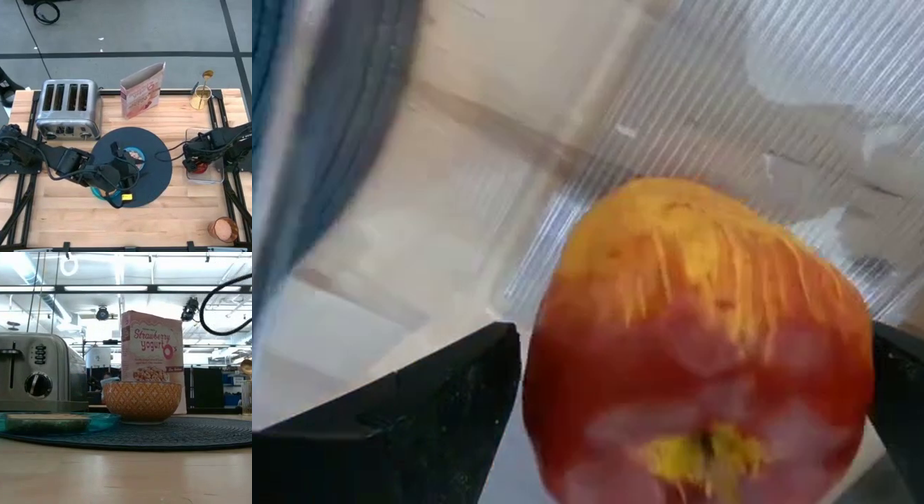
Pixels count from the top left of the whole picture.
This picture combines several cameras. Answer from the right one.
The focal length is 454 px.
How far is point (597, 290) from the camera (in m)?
0.08
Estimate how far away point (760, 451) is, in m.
0.08
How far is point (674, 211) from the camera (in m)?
0.09
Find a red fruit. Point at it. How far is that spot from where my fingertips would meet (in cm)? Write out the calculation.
Where the fingertips would meet: pixel (690, 331), depth ≈ 10.9 cm
Red fruit: pixel (692, 322), depth ≈ 7.5 cm
Forward = object depth − fingertip depth = 7.5 − 10.9 = -3.4 cm
Right of the fingertips ≈ -0.3 cm
Down from the fingertips ≈ -0.7 cm
Distance = √(forward² + right² + down²) = √((-3.4)² + (-0.3)² + (-0.7)²) = 3.5 cm
